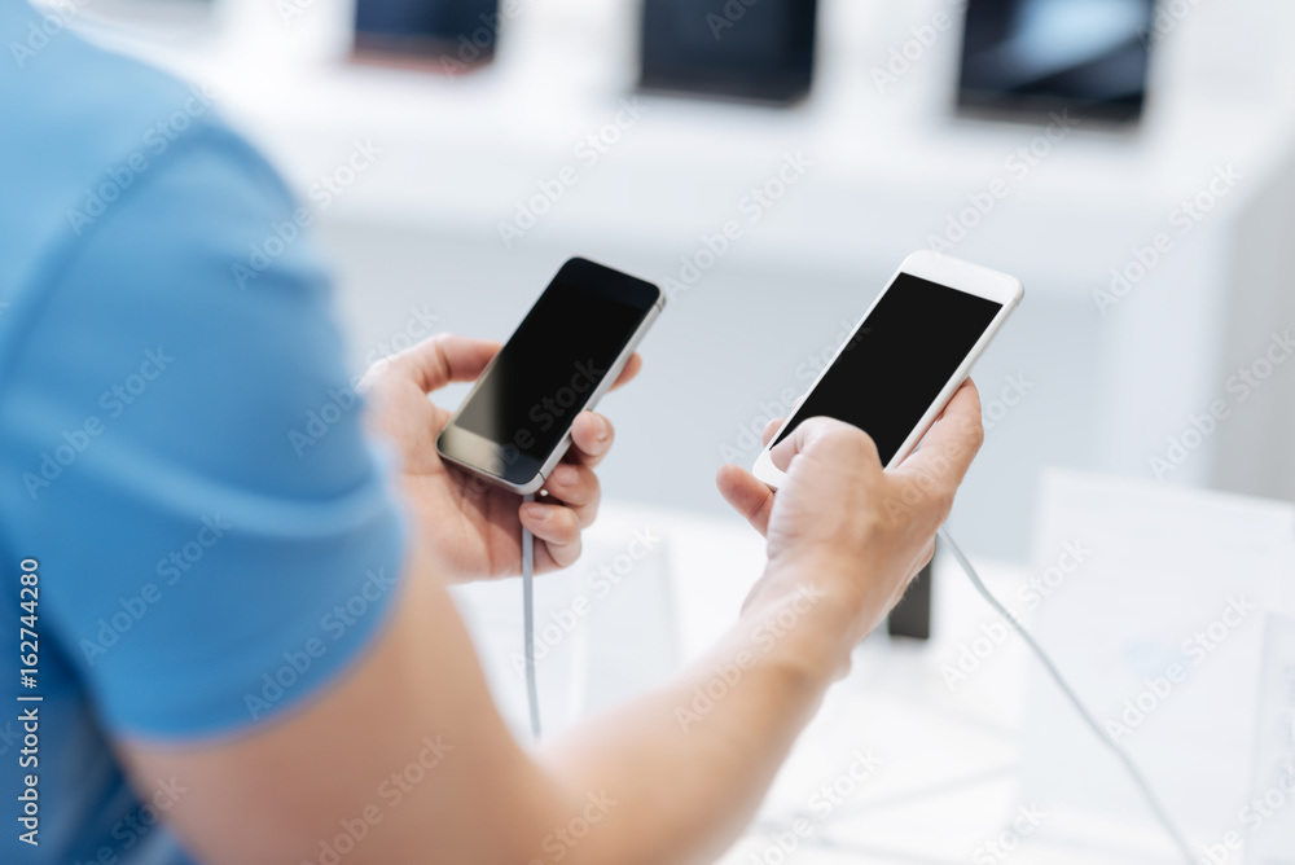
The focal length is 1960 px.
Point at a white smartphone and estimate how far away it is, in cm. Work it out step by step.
Location: (905, 355)
Endpoints: (773, 487), (996, 272)
Apparent size = √((996 − 773)² + (487 − 272)²) = 310 px
Physical size ≈ 13.0 cm
Depth = focal length × physical size / apparent size = 1960 × 13.0 / 310 = 82.2 cm
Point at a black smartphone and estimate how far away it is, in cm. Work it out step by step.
Location: (551, 374)
Endpoints: (473, 470), (628, 276)
Apparent size = √((628 − 473)² + (470 − 276)²) = 248 px
Physical size ≈ 10.8 cm
Depth = focal length × physical size / apparent size = 1960 × 10.8 / 248 = 85.4 cm
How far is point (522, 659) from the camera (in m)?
0.898
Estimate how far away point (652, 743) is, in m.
0.642
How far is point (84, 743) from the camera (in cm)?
58.8
